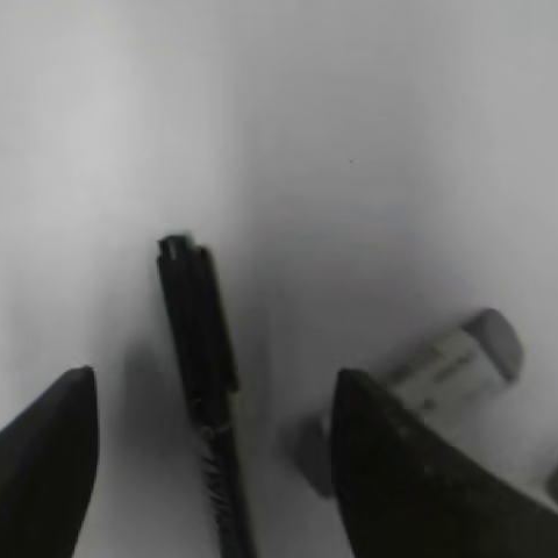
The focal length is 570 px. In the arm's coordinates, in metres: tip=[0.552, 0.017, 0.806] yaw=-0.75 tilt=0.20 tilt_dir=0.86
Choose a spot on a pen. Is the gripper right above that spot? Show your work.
Pen: at (205, 383)
Spot straight below the gripper: (213, 374)
Error right in the image: about -0.002 m
Error up in the image: about -0.002 m
Image right, in the arm's axes = (cos(yaw), sin(yaw)) = (cos(-0.75), sin(-0.75)) = (0.732, -0.682)
Image up, in the arm's axes = (-sin(yaw), cos(yaw)) = (0.682, 0.732)
Move = error right * image right + error up * image up = -0.002 * (0.732, -0.682) + (-0.002) * (0.682, 0.732) = (-0.003, 0.000) m
Target = tip + move = (0.552, 0.017) + (-0.003, 0.000) = (0.549, 0.017) m
Distance to move = sqrt((-0.003)^2 + 0.000^2) = 0.003 m
Lined up (within 0.02 m)? 0.003 < 0.02, so yes
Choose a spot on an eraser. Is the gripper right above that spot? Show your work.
Eraser: at (452, 363)
Spot straight below the gripper: (213, 374)
Error right in the image: about 0.063 m
Error up in the image: about 0.003 m
Image right, in the arm's axes = (cos(yaw), sin(yaw)) = (cos(-0.75), sin(-0.75)) = (0.732, -0.682)
Image up, in the arm's axes = (-sin(yaw), cos(yaw)) = (0.682, 0.732)
Move = error right * image right + error up * image up = 0.063 * (0.732, -0.682) + 0.003 * (0.682, 0.732) = (0.048, -0.041) m
Target = tip + move = (0.552, 0.017) + (0.048, -0.041) = (0.600, -0.024) m
Distance to move = sqrt(0.048^2 + (-0.041)^2) = 0.063 m
Lined up (within 0.02 m)? 0.063 >= 0.02, so no
